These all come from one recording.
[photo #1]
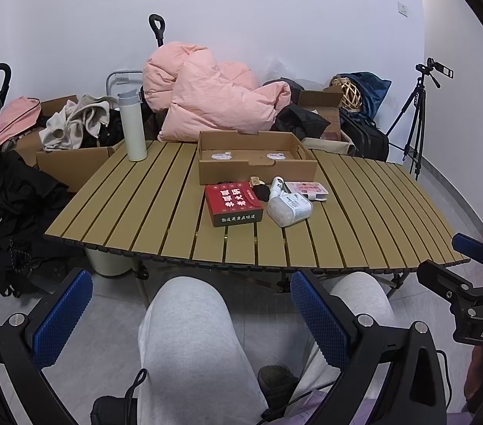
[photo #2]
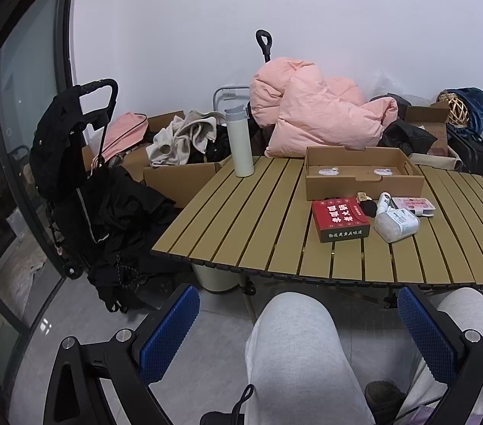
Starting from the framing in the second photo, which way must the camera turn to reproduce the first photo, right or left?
right

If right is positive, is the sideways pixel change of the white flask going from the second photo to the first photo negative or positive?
negative

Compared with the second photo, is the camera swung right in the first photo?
yes

